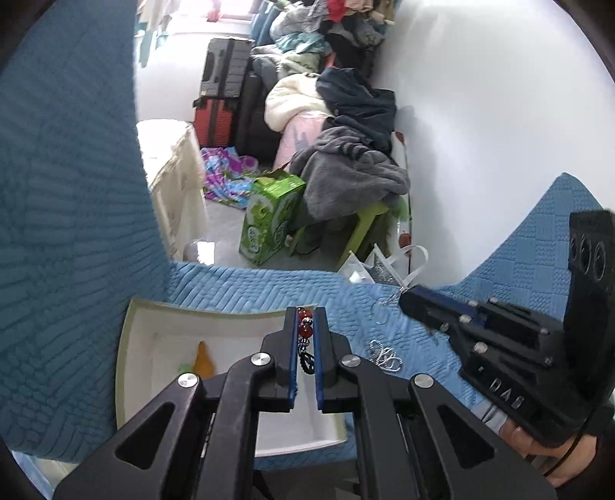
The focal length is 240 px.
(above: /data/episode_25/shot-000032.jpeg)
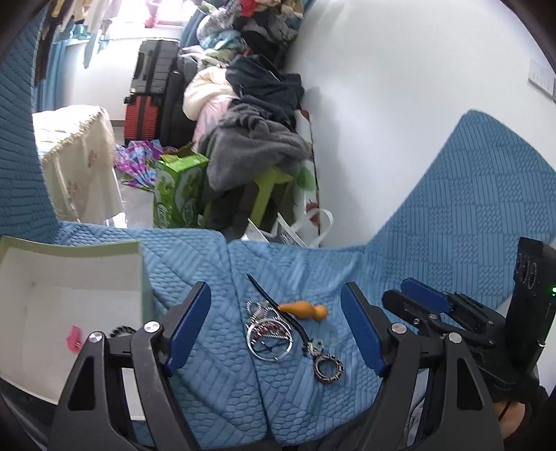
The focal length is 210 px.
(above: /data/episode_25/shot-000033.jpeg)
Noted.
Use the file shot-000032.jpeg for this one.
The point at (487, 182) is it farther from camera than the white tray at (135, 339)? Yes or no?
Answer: Yes
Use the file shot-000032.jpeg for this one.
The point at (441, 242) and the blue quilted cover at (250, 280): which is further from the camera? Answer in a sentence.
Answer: Of the point at (441, 242) and the blue quilted cover at (250, 280), the camera is farther from the point at (441, 242).
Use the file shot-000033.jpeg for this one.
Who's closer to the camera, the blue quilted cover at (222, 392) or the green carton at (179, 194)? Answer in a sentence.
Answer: Comparing how far the blue quilted cover at (222, 392) and the green carton at (179, 194) are from the camera, the nearer is the blue quilted cover.
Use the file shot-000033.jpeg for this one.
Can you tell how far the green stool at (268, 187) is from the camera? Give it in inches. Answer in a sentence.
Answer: As far as I can tell, the green stool at (268, 187) is 27.0 inches from the camera.
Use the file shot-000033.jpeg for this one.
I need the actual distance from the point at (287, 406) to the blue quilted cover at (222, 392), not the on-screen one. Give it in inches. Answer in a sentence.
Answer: The point at (287, 406) and the blue quilted cover at (222, 392) are 3.4 inches apart.
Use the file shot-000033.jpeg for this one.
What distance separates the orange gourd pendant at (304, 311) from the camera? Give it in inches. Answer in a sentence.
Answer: From where the picture was taken, the orange gourd pendant at (304, 311) is about 12.2 inches away.
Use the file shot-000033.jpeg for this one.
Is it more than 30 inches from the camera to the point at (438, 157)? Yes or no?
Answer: No
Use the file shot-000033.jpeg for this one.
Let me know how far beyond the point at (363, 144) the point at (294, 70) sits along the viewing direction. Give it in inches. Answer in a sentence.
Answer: Relative to the camera, the point at (294, 70) is deeper than the point at (363, 144) by 16.1 inches.
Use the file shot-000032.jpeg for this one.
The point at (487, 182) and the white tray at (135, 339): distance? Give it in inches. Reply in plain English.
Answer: Straight-line distance, the point at (487, 182) to the white tray at (135, 339): 36.0 inches.
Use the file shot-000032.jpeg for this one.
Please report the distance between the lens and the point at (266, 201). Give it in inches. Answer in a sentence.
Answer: The point at (266, 201) appears at a camera distance of 29.8 inches.
